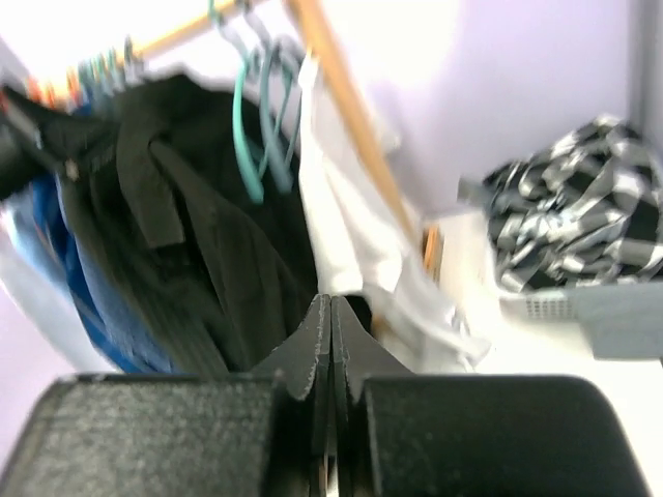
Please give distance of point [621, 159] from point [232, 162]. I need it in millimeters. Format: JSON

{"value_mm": 588}

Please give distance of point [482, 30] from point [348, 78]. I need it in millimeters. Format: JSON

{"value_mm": 313}

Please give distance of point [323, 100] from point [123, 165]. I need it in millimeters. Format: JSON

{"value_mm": 223}

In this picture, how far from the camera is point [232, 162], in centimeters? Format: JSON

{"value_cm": 62.2}

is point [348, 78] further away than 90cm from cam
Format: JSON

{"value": false}

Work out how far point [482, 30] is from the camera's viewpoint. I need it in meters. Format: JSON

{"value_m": 0.679}

